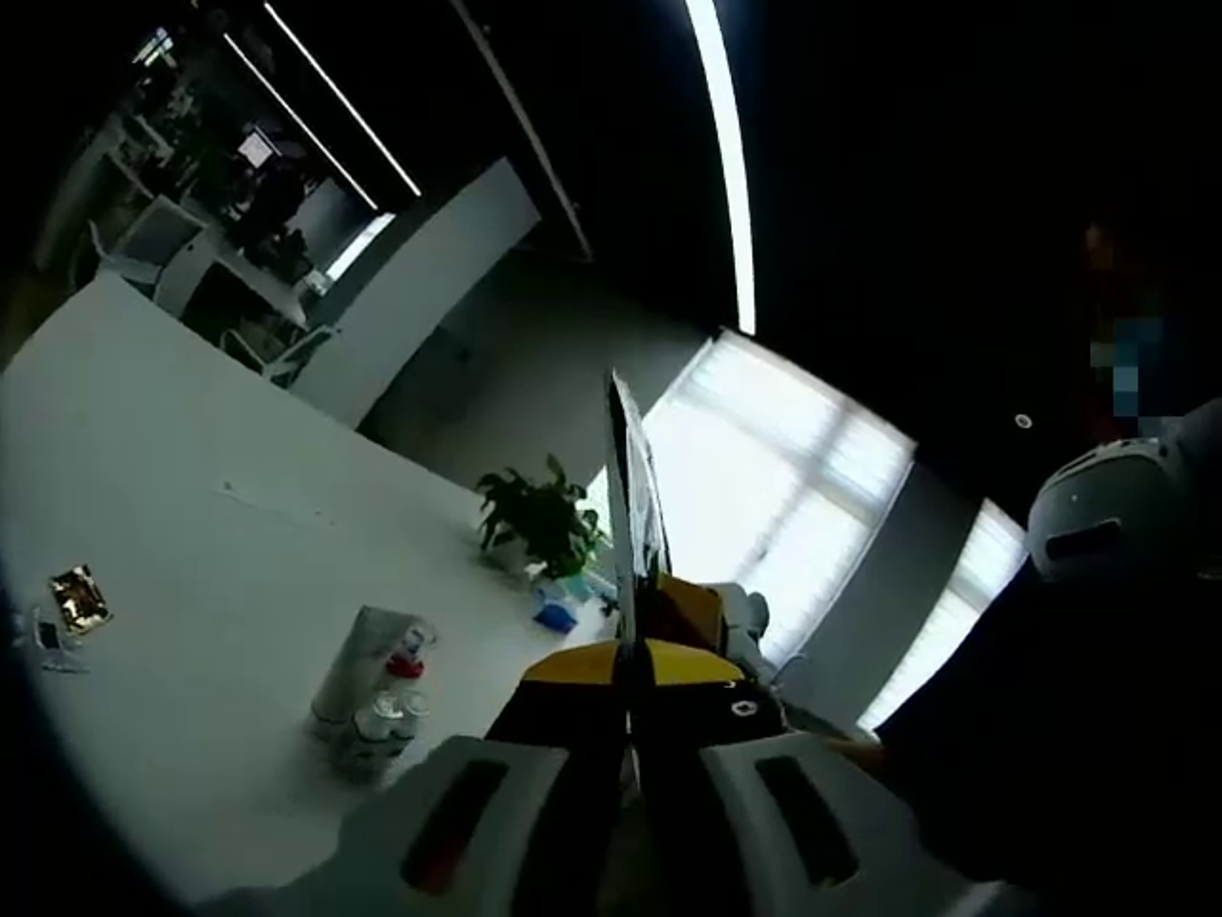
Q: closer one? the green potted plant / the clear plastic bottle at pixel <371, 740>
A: clear plastic bottle
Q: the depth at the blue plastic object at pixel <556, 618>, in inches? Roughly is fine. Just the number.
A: 39
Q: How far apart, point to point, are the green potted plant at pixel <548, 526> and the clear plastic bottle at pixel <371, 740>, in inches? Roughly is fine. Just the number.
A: 36
